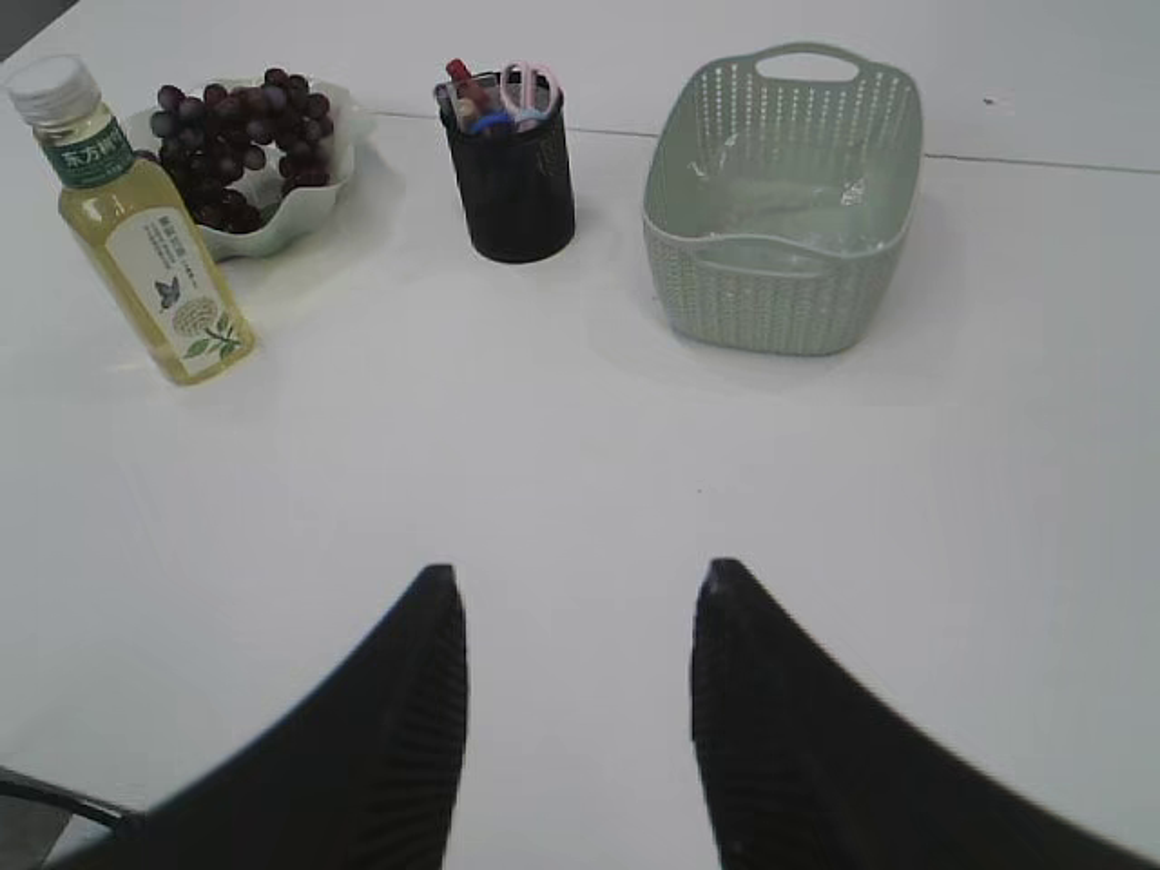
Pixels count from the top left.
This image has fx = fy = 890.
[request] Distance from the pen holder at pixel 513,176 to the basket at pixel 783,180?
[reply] 20.5 centimetres
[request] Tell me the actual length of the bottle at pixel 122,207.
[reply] 20.2 centimetres
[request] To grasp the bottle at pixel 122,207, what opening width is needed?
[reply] 5.8 centimetres
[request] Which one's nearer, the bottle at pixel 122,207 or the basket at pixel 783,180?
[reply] the bottle
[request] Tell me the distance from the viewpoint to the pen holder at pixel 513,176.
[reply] 57.7 centimetres
